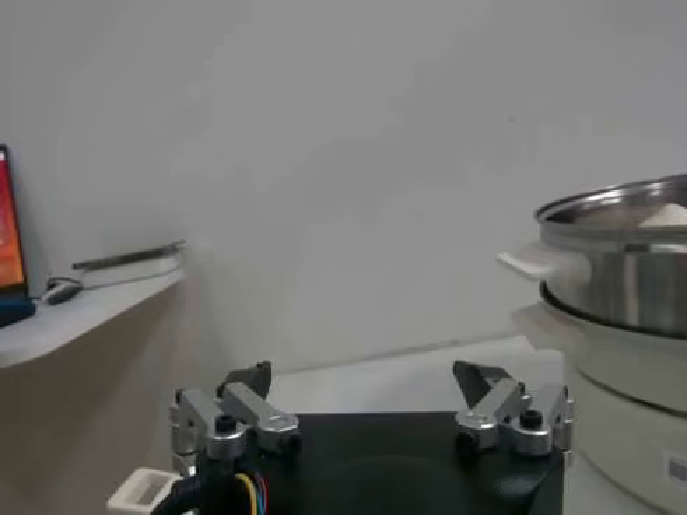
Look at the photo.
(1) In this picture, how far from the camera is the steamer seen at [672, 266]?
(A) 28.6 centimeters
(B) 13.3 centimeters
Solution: A
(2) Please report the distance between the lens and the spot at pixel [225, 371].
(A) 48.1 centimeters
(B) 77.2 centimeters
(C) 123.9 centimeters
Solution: B
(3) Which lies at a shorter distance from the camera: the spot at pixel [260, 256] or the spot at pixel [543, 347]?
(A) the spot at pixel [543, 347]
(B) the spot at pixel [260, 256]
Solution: A
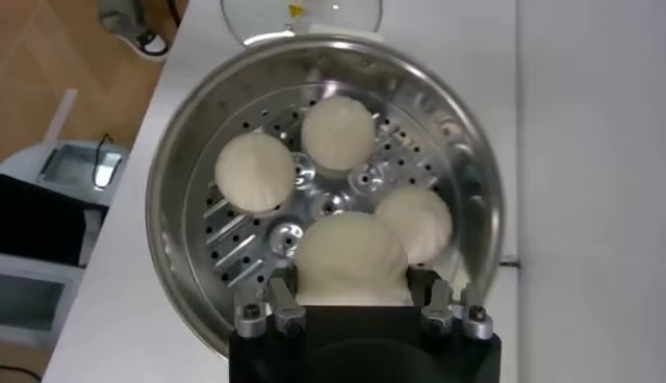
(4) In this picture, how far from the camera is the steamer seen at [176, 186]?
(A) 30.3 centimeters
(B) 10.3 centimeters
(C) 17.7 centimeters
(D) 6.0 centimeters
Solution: A
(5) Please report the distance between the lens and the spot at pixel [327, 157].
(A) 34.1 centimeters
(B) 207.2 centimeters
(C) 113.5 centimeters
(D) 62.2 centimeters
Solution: A
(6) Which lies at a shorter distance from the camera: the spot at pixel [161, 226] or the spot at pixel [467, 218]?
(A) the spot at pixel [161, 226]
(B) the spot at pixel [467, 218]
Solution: A
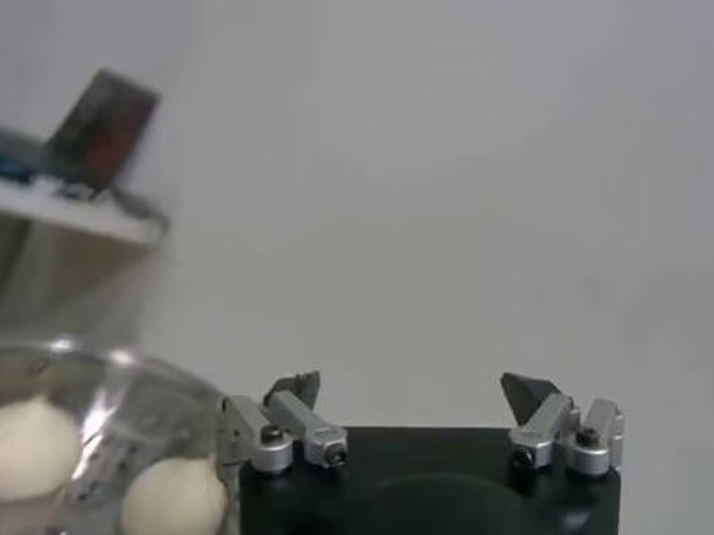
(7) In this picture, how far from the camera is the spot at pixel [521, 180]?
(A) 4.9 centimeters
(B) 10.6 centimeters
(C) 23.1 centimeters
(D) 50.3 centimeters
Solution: D
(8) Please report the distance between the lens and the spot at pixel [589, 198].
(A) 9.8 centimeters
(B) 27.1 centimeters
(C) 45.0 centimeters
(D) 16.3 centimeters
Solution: C
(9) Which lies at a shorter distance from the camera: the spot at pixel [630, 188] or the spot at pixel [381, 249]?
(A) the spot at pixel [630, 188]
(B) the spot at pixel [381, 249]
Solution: A
